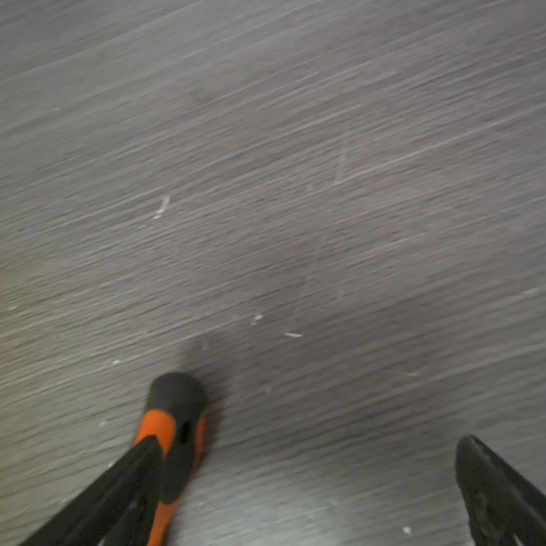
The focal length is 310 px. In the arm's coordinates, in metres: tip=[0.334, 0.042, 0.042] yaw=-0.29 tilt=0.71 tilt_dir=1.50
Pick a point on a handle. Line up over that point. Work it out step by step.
Handle: at (176, 411)
Where the gripper would land: (327, 423)
Error right in the picture ≈ -0.052 m
Error up in the picture ≈ 0.006 m
Picture right, in the arm's axes = (cos(yaw), sin(yaw)) = (cos(-0.29), sin(-0.29)) = (0.958, -0.286)
Picture up, in the arm's axes = (-sin(yaw), cos(yaw)) = (0.286, 0.958)
Move = error right × picture right + error up × picture up = -0.052 × (0.958, -0.286) + 0.006 × (0.286, 0.958) = (-0.048, 0.021) m
Goal = tip + move = (0.334, 0.042) + (-0.048, 0.021) = (0.286, 0.063) m
Distance to move = √((-0.048)² + 0.021²) = 0.052 m
Lined up to begin with (within 0.02 m)? 0.052 ≥ 0.02, so no
